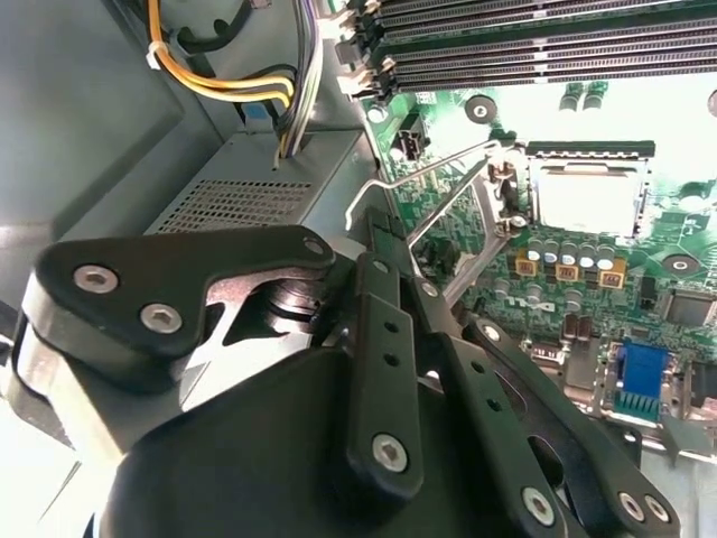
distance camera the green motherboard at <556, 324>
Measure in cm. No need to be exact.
25 cm
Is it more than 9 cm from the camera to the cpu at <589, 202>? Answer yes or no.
Yes
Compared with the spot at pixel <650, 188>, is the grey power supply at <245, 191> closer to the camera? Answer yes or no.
No
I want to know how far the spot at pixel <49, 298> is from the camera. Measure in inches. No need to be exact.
3 in
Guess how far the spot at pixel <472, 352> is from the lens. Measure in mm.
98 mm
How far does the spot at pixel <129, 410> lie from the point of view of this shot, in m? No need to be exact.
0.07 m
